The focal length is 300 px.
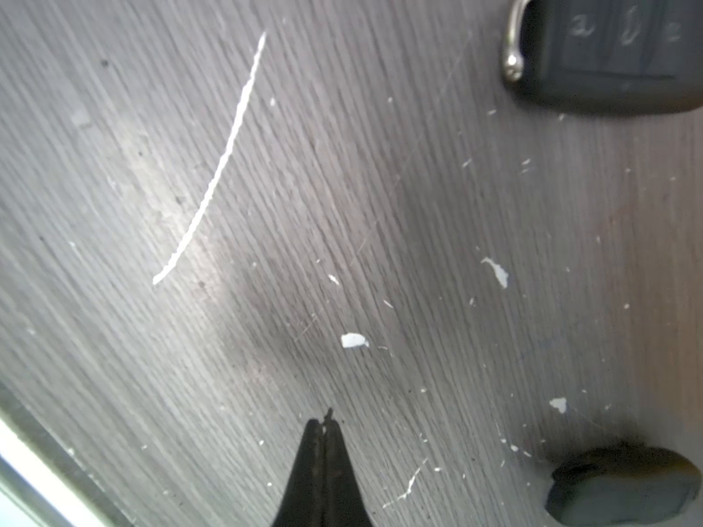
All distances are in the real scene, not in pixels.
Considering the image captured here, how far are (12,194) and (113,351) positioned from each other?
53 mm

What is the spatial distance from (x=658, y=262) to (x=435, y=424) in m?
0.107

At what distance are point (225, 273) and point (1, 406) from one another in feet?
0.301

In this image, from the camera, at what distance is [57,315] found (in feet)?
0.296

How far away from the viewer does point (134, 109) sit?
80 millimetres

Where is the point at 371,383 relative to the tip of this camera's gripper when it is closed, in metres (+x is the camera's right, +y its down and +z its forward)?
(0.013, -0.007, 0.022)

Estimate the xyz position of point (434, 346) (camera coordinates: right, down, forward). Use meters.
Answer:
(0.032, 0.030, 0.118)

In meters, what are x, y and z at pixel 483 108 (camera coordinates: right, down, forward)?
(0.041, -0.046, 0.097)

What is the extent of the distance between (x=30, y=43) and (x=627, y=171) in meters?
0.188

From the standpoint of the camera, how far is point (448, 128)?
0.097 meters

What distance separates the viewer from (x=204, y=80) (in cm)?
8.1

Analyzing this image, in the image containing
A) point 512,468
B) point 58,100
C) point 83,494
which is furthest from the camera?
point 512,468

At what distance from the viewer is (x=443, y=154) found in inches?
3.89

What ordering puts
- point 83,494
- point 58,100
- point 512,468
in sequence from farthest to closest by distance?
point 512,468, point 83,494, point 58,100

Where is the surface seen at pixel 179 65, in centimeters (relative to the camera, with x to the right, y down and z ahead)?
(-4.8, -5.1, 7.9)

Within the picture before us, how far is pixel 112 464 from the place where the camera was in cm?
10.8

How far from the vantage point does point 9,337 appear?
3.53 inches

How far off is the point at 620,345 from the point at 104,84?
206mm

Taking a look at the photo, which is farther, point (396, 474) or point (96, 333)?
point (396, 474)

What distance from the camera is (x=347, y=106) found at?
0.295 ft

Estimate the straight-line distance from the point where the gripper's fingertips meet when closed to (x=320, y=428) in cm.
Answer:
0.9

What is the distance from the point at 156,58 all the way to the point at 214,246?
0.167 feet

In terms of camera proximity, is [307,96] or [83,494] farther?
[83,494]

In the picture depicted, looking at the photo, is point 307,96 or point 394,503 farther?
point 394,503

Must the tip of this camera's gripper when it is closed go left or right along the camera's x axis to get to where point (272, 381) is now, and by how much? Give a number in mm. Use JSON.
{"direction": "left", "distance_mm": 24}

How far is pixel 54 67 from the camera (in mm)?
74

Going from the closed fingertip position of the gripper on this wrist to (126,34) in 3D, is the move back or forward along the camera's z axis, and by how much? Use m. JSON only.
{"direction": "back", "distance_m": 0.019}
